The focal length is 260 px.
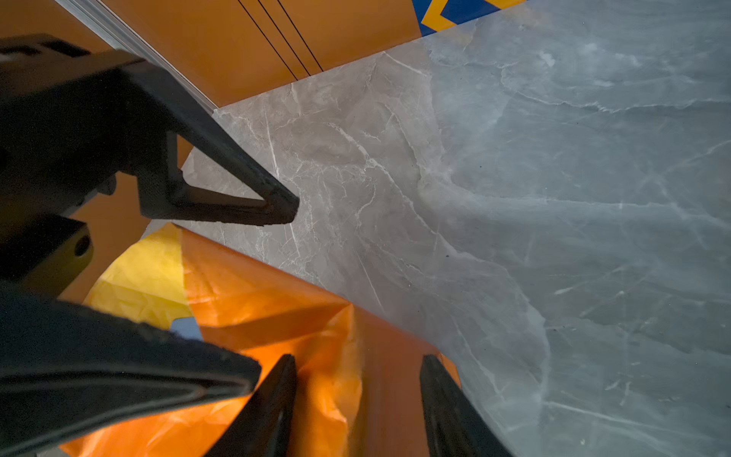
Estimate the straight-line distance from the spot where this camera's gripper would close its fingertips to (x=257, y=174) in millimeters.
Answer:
85

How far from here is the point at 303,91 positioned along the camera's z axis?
1.556 ft

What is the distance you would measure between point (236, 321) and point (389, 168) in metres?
0.23

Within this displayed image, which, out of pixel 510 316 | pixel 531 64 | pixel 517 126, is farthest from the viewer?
pixel 531 64

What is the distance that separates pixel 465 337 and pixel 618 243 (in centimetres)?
11.3

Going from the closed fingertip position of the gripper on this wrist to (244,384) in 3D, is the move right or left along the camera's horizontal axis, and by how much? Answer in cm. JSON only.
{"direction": "left", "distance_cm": 2.9}

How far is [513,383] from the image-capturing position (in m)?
0.16

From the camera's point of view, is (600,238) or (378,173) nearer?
(600,238)

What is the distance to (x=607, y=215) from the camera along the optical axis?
0.572 ft

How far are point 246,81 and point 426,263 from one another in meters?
0.59

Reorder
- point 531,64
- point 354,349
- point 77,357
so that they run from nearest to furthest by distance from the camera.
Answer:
point 77,357 < point 354,349 < point 531,64

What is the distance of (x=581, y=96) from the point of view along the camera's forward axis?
8.53 inches

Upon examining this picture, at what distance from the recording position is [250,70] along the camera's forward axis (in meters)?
0.56

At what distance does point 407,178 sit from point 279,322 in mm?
212

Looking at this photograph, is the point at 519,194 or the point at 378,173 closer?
the point at 519,194

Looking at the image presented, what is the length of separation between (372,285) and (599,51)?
0.918ft

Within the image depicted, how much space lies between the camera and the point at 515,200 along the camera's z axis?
0.21m

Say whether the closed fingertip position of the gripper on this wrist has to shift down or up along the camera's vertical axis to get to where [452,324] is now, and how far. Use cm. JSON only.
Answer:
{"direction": "down", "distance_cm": 2.2}

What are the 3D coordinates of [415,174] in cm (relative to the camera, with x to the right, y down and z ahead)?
(6.1, -4.6, 27.0)

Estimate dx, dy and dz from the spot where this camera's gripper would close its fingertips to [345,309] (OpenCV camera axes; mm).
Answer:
(-4, -19, 4)

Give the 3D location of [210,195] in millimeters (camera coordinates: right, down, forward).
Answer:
(-75, -12, 131)

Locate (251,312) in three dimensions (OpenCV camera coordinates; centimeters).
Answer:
(-3.6, 2.9, 8.8)

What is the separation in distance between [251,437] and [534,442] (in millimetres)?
169

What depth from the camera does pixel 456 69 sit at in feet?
1.00

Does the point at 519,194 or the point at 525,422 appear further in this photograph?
the point at 519,194

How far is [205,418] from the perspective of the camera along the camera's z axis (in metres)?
0.12

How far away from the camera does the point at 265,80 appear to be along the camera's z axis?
22.59 inches
